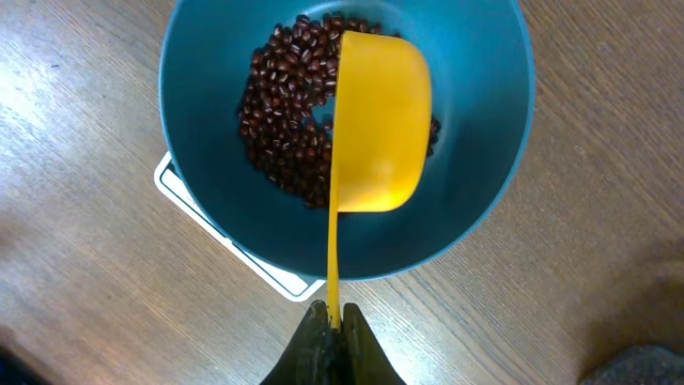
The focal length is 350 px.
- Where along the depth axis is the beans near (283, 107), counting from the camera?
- Depth: 21.3 cm.
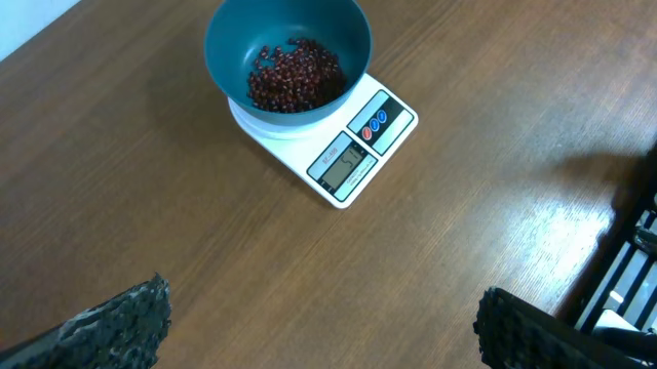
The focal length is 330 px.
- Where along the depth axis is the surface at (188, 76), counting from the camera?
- Depth: 44.1 cm.
